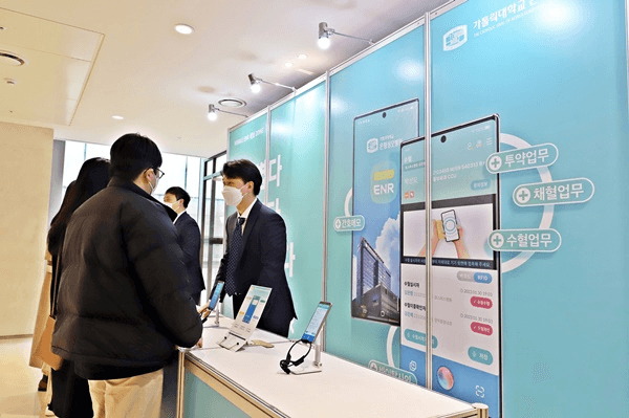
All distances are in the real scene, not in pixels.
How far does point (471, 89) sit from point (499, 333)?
49.0 inches

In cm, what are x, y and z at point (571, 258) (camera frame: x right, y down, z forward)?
(107, 20, 185)

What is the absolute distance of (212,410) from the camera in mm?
1671

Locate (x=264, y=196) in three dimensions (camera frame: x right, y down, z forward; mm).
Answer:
(-509, -128, 4555)

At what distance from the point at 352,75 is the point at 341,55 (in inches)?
29.4

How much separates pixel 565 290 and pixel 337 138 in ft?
6.67

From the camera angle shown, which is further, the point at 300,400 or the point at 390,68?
the point at 390,68

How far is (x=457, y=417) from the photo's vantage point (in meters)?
1.30

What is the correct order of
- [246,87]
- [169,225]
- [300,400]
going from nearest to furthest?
[300,400]
[169,225]
[246,87]

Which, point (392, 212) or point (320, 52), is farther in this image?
point (320, 52)

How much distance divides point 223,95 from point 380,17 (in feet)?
7.43

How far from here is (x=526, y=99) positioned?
2.08m

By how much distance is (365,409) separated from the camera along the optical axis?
1313mm

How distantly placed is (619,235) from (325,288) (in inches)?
83.4

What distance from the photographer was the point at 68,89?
484cm

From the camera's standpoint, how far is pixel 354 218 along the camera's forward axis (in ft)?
10.4

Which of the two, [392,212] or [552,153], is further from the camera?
[392,212]

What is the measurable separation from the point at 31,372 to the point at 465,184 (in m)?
4.88

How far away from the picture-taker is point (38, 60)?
4.09 m

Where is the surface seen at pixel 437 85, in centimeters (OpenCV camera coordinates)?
(71, -71, 256)

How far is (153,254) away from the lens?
1.61 meters

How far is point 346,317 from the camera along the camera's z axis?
126 inches

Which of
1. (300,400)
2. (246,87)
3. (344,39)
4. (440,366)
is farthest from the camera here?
(246,87)
